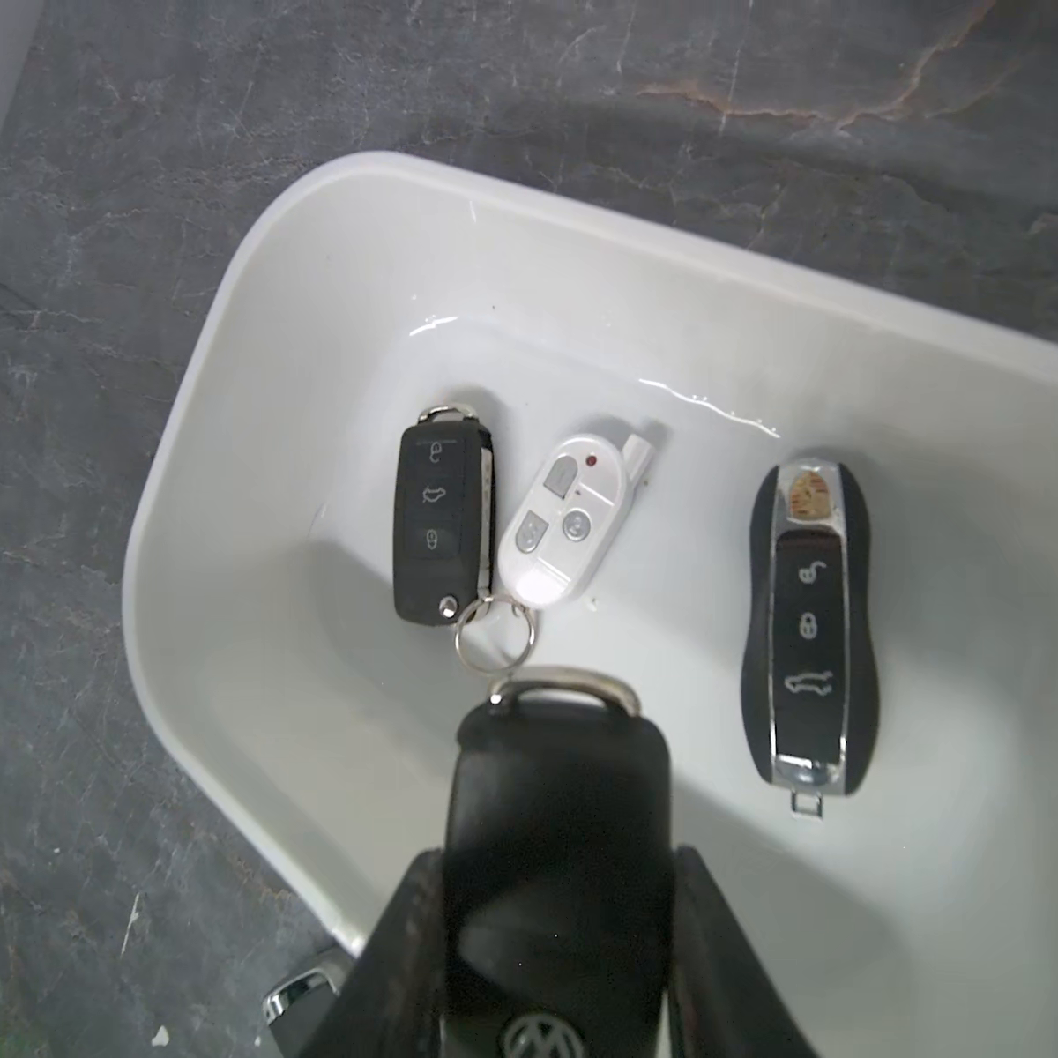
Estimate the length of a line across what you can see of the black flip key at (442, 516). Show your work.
True size ~ 3.5 cm
Edge pixels: (394, 516), (495, 518)
Apparent size = sqrt((495 - 394)**2 + (518 - 516)**2) = 101 px
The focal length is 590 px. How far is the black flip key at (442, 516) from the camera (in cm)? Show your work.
Depth = focal length * true size / apparent size = 590 * 3.5 / 101 = 20.4 cm
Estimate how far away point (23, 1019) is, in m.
0.287
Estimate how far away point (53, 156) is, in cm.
34.1
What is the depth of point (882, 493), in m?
0.161
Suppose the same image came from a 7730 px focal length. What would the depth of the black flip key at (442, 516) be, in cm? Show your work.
Depth = focal length * true size / apparent size = 7730 * 3.5 / 101 = 267.9 cm
